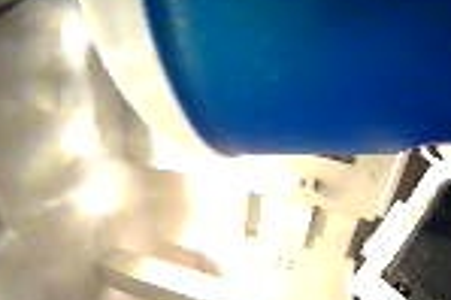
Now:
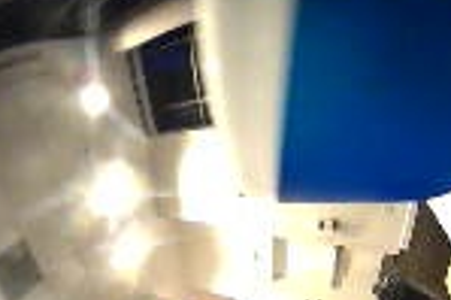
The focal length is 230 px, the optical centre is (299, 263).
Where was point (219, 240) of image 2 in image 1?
[189, 191]
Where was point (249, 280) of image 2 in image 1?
[221, 234]
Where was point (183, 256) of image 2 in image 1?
[151, 206]
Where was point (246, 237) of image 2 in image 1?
[220, 190]
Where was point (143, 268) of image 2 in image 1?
[110, 219]
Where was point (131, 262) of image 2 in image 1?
[97, 213]
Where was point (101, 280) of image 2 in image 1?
[65, 233]
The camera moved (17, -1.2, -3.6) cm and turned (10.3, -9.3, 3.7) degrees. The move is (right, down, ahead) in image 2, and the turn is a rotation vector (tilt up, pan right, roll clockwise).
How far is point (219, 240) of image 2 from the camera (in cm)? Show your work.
Match in image 1: (189, 191)
Lens distortion: too large to triangulate
Estimated depth ≈ 393.5 cm
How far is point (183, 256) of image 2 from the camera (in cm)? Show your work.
Match in image 1: (151, 206)
Lens distortion: too large to triangulate
Estimated depth ≈ 435.2 cm
